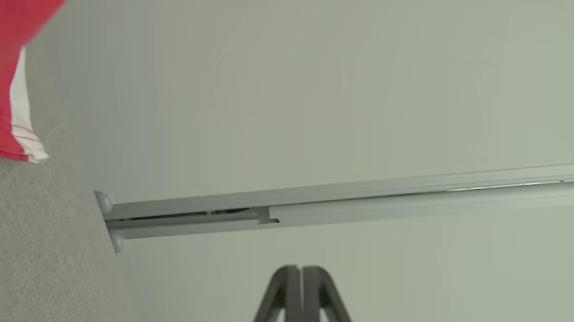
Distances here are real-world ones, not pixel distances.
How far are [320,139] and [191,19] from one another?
0.242 m

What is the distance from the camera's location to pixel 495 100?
711mm

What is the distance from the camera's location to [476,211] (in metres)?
0.779

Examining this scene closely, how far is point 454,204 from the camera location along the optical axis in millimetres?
769

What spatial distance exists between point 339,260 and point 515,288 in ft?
1.170

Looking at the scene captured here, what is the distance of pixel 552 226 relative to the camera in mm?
795

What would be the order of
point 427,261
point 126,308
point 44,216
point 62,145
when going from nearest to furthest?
point 44,216, point 62,145, point 126,308, point 427,261

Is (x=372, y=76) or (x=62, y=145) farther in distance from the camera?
(x=372, y=76)

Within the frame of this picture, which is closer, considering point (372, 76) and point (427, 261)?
point (372, 76)

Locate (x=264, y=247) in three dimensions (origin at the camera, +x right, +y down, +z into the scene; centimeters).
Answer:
(-3.8, 15.0, 79.4)

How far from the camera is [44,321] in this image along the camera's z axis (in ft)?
0.893

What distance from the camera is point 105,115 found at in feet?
2.309

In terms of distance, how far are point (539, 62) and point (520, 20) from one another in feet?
0.233

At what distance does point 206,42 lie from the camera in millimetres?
673

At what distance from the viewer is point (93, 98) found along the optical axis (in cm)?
69.4

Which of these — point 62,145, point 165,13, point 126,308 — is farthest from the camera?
point 165,13

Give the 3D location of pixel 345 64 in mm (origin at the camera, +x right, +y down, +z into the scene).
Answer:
(84, -133, 689)

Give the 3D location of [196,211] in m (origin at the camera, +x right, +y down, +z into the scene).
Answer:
(-0.148, 0.083, 0.770)

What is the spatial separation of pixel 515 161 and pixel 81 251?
0.667m

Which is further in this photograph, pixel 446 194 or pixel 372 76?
pixel 446 194

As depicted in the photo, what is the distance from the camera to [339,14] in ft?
2.185

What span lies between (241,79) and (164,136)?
144mm

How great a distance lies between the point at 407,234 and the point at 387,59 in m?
0.298
